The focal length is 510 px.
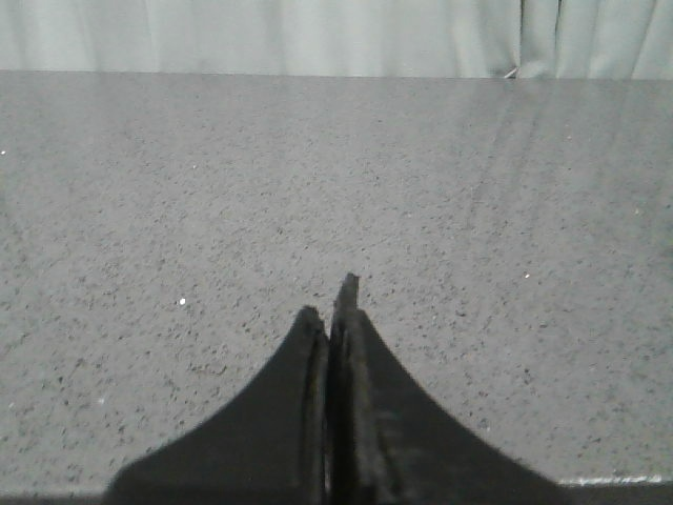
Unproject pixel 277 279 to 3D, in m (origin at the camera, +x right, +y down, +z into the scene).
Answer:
(-0.040, 0.033, 0.343)

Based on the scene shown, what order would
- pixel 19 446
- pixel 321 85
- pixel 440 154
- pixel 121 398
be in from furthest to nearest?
pixel 321 85 > pixel 440 154 > pixel 121 398 > pixel 19 446

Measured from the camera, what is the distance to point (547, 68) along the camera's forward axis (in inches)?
30.41

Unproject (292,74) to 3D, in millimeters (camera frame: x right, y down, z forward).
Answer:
(-66, -229, 764)

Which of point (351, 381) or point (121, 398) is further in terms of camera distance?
point (121, 398)

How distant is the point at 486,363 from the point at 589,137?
1.290ft

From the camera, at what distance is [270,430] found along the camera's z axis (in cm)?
6.9

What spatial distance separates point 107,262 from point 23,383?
106 millimetres

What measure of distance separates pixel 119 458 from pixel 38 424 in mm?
47

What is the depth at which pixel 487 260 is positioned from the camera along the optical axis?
367 millimetres

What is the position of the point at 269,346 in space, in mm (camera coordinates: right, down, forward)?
(-38, 66, 290)

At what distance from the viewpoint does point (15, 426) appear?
244 millimetres

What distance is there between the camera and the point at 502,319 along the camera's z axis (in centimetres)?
31.5

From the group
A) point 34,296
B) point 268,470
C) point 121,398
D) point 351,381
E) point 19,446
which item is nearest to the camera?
point 268,470

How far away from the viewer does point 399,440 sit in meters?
0.069

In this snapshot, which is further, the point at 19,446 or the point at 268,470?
the point at 19,446

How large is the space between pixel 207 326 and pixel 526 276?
0.212 meters

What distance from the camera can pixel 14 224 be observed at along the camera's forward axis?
0.393 meters

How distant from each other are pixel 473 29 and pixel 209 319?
620mm

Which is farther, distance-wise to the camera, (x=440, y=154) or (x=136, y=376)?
(x=440, y=154)

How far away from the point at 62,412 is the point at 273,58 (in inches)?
23.72

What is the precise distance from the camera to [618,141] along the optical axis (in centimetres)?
56.5

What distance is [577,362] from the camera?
287 millimetres
